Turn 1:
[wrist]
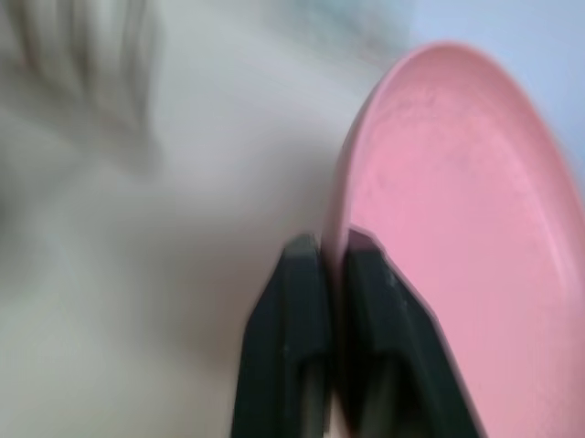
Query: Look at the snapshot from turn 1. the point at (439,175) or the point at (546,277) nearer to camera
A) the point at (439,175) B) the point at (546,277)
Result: A
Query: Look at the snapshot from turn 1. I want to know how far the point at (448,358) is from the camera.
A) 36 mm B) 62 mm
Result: B
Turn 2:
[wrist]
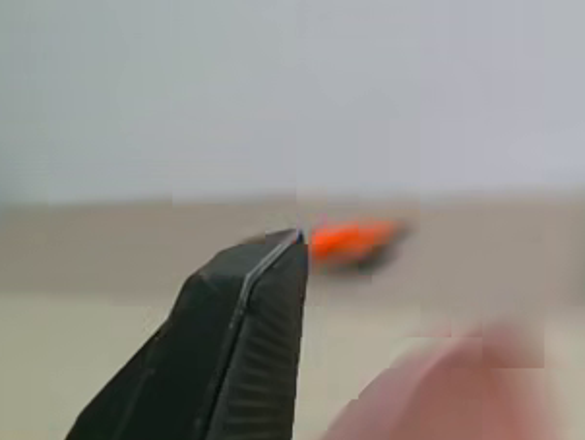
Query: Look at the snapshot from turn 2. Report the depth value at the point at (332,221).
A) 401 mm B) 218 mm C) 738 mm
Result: C
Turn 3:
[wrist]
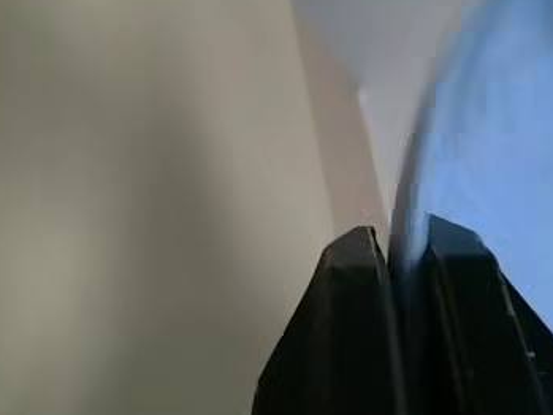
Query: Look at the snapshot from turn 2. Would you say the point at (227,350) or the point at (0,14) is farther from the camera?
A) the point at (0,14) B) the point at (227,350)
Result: A
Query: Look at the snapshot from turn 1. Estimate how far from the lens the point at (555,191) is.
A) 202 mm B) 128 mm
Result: A
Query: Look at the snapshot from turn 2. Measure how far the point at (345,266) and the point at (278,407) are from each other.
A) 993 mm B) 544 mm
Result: B
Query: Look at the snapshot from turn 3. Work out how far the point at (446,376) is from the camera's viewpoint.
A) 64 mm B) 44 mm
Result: A
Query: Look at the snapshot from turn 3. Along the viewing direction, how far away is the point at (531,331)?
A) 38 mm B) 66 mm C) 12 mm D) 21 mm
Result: B
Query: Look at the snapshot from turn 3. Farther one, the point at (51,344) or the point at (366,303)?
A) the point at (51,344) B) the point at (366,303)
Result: A
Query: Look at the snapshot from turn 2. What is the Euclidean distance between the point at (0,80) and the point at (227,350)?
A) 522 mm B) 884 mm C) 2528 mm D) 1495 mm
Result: B
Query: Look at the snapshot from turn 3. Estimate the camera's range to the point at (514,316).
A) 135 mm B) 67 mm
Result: B
